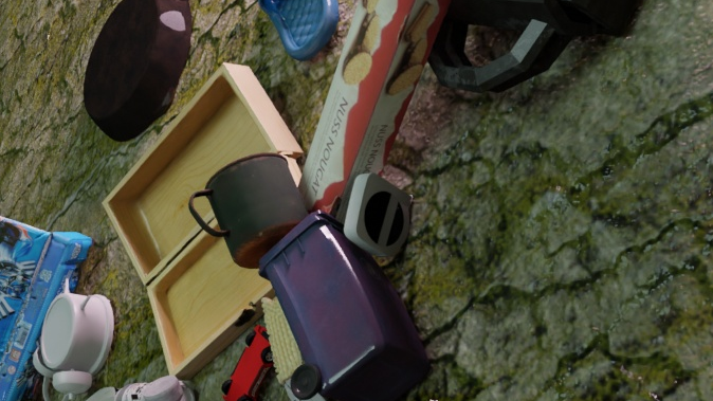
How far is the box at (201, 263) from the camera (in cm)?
105.2
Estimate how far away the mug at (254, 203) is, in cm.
90.2
